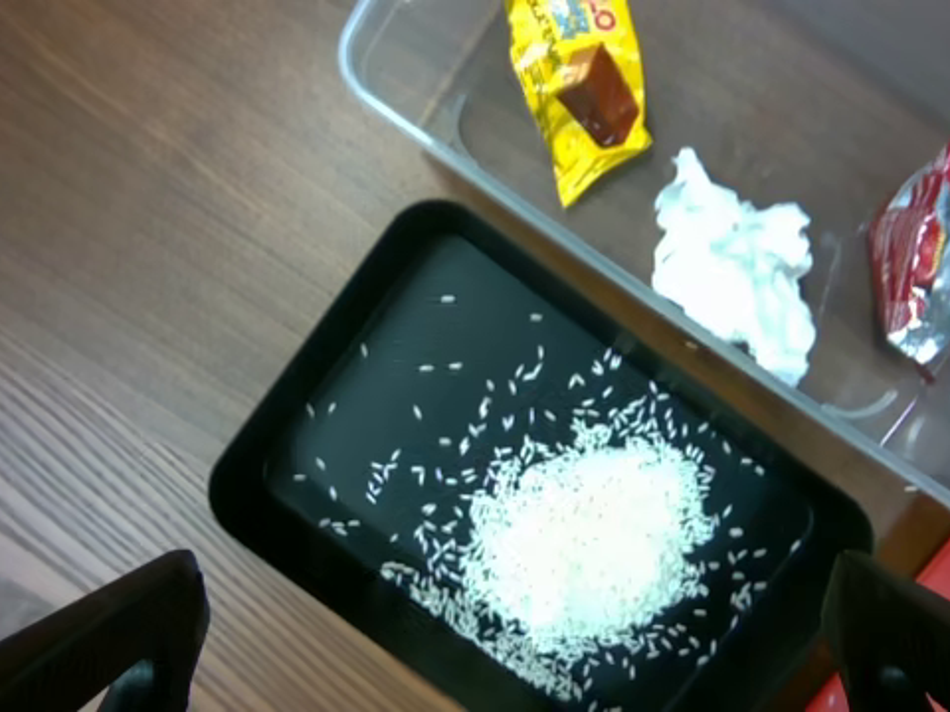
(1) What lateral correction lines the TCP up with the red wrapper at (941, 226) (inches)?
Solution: Right 7.2 inches
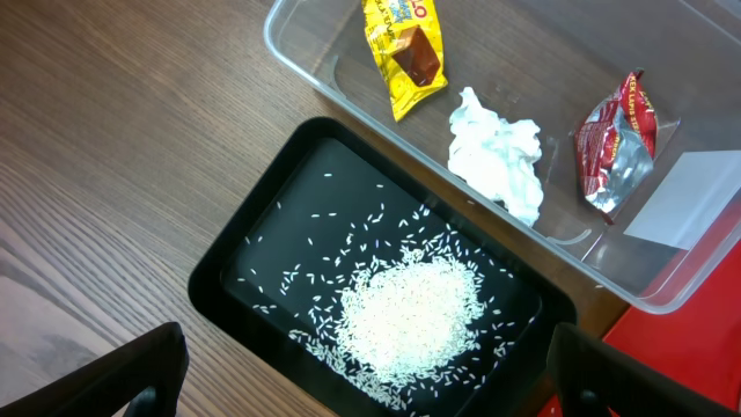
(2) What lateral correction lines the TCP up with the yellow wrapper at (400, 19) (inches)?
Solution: Right 0.8 inches
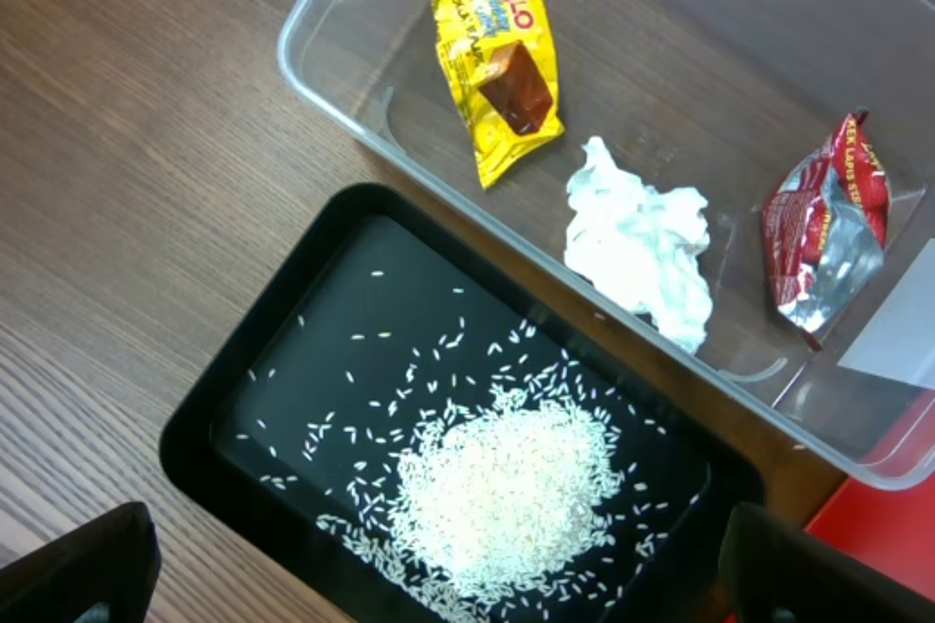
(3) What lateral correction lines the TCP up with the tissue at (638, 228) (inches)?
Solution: Right 3.8 inches
